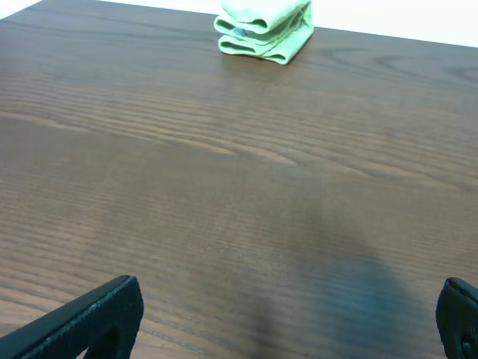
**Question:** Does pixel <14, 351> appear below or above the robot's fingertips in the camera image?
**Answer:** Below.

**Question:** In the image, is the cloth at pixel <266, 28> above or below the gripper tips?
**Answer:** Above.

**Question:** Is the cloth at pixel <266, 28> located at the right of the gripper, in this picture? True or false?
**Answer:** False.

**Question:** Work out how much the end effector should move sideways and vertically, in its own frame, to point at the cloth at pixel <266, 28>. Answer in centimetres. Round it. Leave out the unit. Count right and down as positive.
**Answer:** (-3, -6)

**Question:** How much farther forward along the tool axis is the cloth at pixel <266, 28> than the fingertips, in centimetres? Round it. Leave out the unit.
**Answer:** 40

